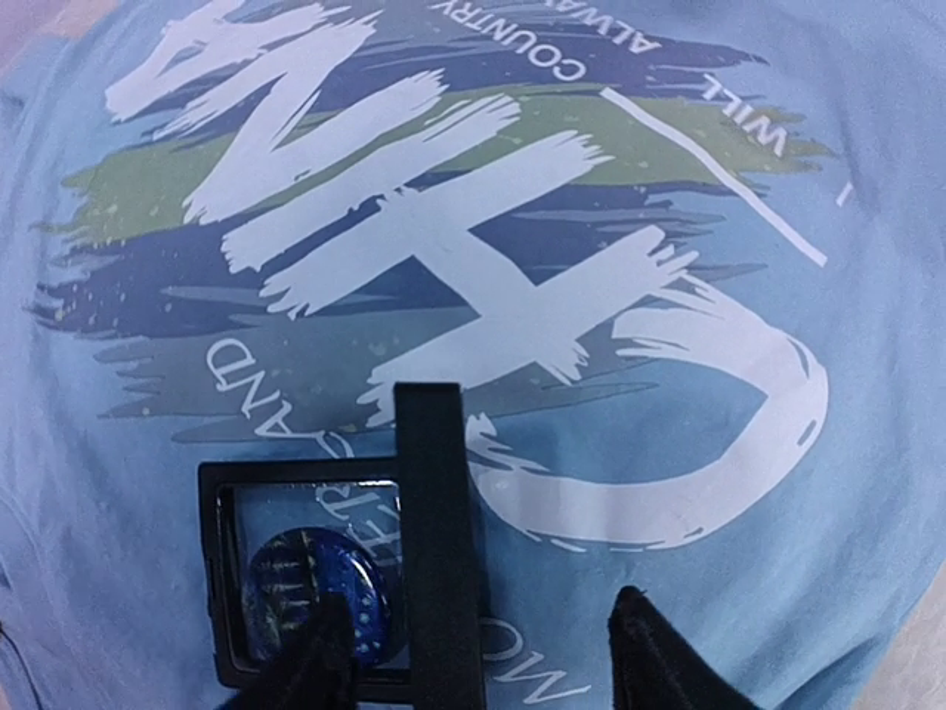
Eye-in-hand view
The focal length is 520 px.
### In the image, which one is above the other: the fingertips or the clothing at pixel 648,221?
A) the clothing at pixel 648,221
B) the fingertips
A) the clothing at pixel 648,221

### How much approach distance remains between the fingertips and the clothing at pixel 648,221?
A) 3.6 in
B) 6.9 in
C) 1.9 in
A) 3.6 in

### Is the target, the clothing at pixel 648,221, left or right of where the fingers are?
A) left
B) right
B) right

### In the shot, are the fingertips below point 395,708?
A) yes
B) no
B) no

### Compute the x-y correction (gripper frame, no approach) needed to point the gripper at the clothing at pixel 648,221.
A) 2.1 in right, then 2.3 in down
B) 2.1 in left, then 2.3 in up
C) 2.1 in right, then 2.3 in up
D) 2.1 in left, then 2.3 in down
C) 2.1 in right, then 2.3 in up

